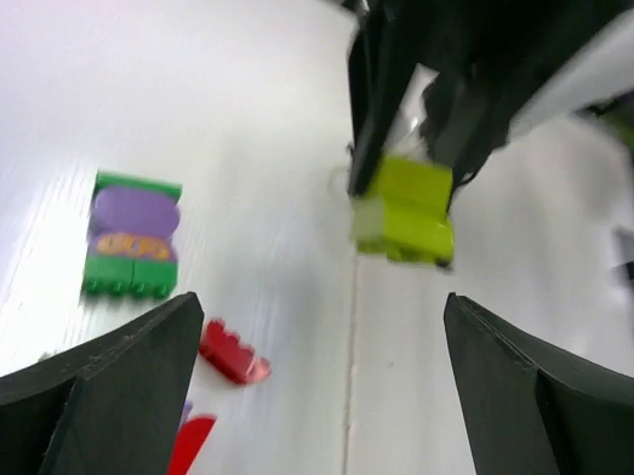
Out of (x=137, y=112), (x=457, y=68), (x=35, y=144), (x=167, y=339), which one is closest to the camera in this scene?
(x=167, y=339)

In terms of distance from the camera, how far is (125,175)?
1.345 ft

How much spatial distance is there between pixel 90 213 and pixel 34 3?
0.205m

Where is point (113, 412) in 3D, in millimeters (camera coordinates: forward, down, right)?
(95, 35, -40)

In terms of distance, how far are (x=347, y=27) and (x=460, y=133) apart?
0.485 meters

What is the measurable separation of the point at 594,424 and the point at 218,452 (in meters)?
0.348

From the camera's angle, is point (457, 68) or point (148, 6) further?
point (148, 6)

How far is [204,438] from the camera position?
33.3cm

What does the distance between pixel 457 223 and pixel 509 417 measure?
513 millimetres

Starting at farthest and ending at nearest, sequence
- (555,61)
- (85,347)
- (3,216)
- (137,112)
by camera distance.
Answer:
(137,112), (3,216), (555,61), (85,347)

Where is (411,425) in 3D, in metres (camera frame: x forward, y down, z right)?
(0.441, 0.179, 0.090)

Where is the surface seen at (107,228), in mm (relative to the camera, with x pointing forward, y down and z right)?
(356, -7, -154)

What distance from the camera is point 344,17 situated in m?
0.642

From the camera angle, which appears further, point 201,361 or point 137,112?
point 137,112

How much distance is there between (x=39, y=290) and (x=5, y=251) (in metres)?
0.036

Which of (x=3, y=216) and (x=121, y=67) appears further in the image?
(x=121, y=67)

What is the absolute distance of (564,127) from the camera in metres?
0.820

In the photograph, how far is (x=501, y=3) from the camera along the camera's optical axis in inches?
7.33

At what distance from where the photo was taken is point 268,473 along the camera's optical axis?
1.216 feet

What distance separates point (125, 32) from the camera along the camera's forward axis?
1.525 feet

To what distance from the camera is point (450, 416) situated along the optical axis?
466 mm

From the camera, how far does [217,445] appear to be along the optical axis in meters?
0.361

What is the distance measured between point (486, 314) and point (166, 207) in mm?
313
